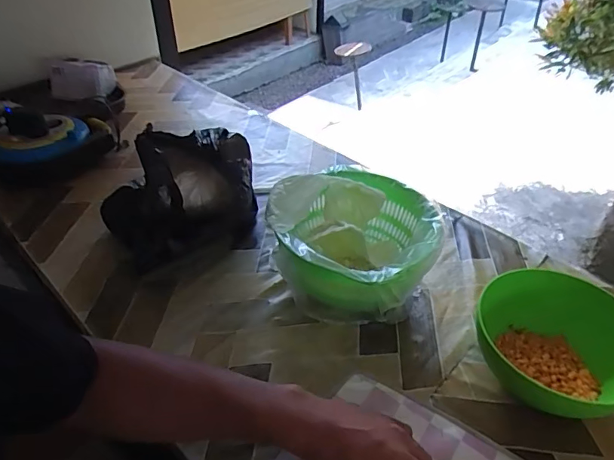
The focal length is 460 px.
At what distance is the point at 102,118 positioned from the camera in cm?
98.1

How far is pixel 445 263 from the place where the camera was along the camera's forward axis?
731 millimetres

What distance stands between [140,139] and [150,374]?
34.5 centimetres

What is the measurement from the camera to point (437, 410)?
0.527m

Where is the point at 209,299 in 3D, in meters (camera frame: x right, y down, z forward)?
(-0.138, 0.099, 0.647)

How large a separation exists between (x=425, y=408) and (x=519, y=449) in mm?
105

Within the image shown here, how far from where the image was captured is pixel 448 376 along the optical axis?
566 mm

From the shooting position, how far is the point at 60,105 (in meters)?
1.067

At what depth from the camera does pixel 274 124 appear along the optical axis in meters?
1.048

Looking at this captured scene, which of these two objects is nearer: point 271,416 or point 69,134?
point 271,416

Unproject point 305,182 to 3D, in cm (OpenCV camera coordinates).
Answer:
(-0.3, -6.7, 65.4)

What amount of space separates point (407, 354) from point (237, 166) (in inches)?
12.98

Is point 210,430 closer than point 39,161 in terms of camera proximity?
Yes

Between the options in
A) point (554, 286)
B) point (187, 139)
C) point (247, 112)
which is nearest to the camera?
point (554, 286)

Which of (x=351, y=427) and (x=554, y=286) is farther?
(x=554, y=286)

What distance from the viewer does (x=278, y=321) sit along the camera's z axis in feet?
2.036

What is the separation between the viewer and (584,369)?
55.2 cm

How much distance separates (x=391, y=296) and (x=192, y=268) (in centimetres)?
30.4

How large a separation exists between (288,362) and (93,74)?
833 millimetres

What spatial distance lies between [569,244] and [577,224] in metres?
0.199

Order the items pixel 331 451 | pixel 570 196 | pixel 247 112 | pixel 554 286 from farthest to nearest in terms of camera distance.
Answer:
1. pixel 570 196
2. pixel 247 112
3. pixel 554 286
4. pixel 331 451

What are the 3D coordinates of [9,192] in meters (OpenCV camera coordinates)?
(-0.529, -0.066, 0.812)

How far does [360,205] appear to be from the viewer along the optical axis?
689 millimetres
